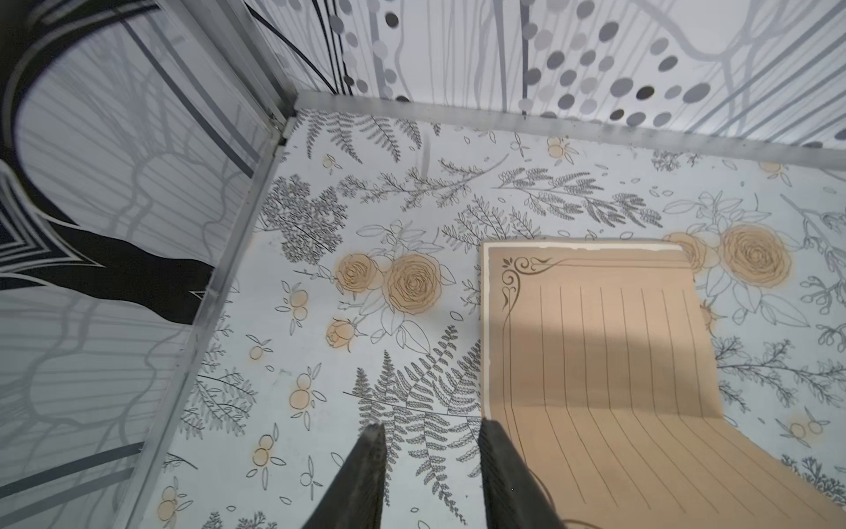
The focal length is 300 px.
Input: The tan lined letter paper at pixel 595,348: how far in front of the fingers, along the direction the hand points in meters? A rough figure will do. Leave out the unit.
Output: 0.08
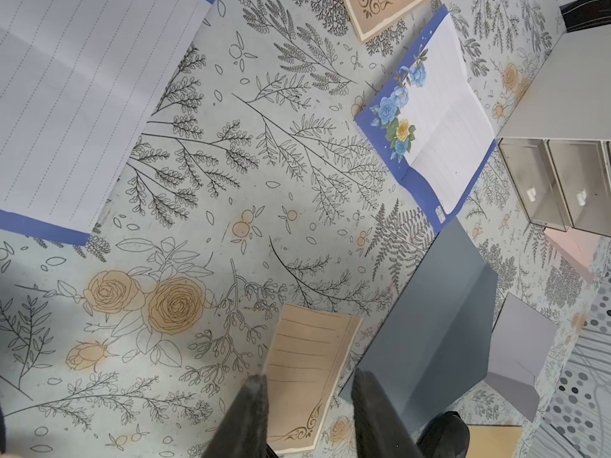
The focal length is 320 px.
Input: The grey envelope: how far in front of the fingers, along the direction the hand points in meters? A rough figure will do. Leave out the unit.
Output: 0.22
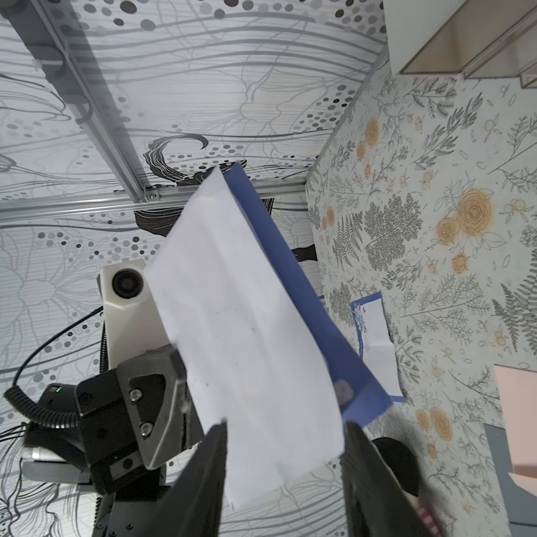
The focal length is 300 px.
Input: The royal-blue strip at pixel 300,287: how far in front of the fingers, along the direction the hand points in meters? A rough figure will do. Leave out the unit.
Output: 0.04
